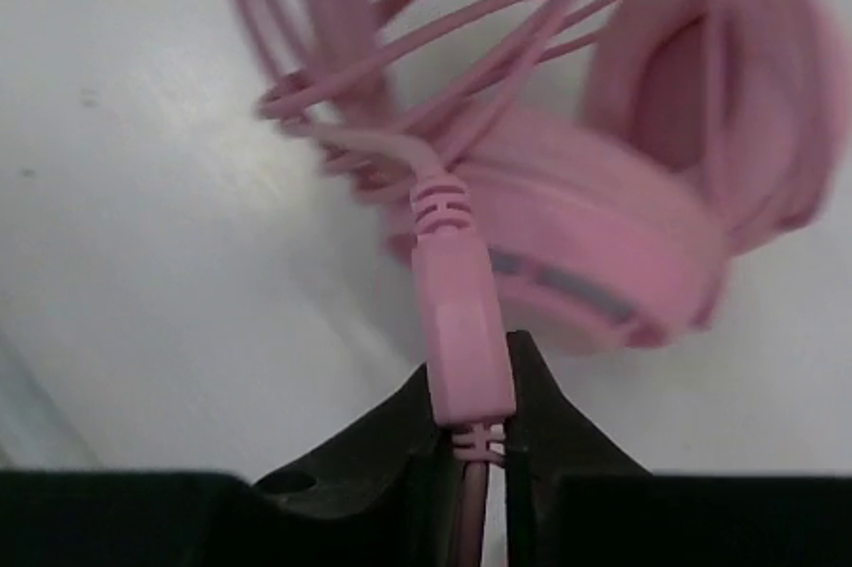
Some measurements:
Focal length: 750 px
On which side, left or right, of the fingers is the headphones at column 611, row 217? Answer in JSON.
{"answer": "right"}
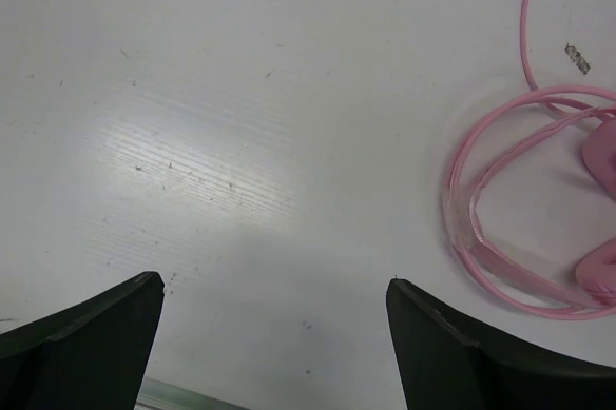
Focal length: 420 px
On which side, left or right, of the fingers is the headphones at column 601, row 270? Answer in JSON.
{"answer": "right"}
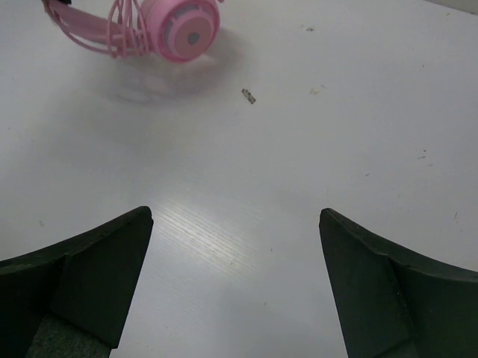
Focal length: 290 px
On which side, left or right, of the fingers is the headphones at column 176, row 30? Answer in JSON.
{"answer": "left"}
